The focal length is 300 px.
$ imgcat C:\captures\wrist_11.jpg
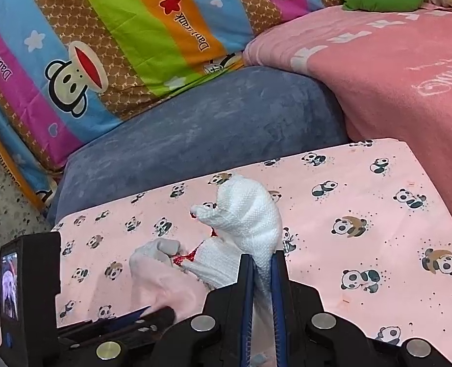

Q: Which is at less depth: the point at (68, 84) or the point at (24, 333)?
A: point at (24, 333)
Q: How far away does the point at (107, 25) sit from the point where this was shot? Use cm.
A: 73.2
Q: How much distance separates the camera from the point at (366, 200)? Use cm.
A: 30.2
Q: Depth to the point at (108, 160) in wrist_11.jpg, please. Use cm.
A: 69.3
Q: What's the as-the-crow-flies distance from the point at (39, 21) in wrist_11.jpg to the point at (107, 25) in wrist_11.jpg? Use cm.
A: 21.2
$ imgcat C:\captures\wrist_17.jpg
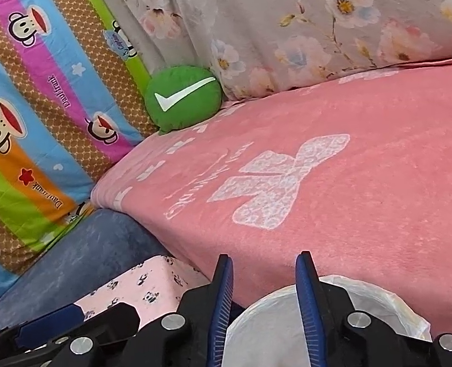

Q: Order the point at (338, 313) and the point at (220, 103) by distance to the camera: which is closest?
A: point at (338, 313)
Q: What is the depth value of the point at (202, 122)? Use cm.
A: 126.8
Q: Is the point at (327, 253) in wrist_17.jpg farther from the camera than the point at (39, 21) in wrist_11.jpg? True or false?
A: False.
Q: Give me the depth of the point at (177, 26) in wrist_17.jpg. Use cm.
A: 114.8
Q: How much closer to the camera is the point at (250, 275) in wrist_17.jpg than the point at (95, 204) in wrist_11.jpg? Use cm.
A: 11.9
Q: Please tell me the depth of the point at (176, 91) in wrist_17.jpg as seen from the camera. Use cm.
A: 126.9
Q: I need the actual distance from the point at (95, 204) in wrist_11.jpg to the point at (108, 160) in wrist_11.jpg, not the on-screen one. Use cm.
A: 14.3
